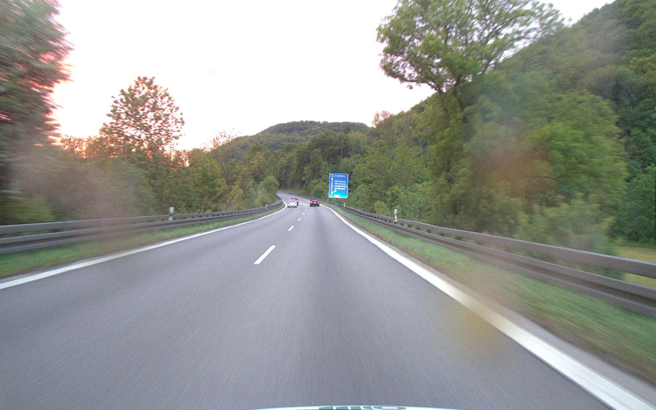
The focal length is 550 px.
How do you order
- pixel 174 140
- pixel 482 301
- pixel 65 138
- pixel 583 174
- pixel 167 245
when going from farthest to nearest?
pixel 174 140 > pixel 583 174 > pixel 65 138 > pixel 167 245 > pixel 482 301

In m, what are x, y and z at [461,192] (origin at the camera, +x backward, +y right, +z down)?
(-34.02, 7.91, -0.52)

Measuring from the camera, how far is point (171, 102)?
4693cm

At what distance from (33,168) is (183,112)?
31.0 metres

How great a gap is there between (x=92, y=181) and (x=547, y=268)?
21.3m

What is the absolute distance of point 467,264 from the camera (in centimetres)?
1175

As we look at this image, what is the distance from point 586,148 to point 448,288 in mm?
25516

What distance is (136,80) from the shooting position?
45.4 metres

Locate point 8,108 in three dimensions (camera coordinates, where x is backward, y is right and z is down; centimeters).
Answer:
(-1663, -981, -267)

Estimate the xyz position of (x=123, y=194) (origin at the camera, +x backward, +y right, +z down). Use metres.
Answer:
(-27.61, -10.52, -0.34)

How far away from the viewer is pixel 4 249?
1116 cm

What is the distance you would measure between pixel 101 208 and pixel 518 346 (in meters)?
22.5

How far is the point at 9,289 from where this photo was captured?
9.30m

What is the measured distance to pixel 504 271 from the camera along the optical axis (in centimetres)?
1000

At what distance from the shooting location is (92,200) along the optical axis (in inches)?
970

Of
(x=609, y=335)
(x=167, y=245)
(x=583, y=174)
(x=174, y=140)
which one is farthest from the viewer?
(x=174, y=140)

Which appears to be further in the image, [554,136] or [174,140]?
[174,140]

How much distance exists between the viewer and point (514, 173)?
3656 centimetres

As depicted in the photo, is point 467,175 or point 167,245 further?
point 467,175

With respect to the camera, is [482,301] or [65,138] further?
[65,138]

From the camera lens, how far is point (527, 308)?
8.03m

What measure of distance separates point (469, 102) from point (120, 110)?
2674 centimetres

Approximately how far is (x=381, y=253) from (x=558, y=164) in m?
16.9
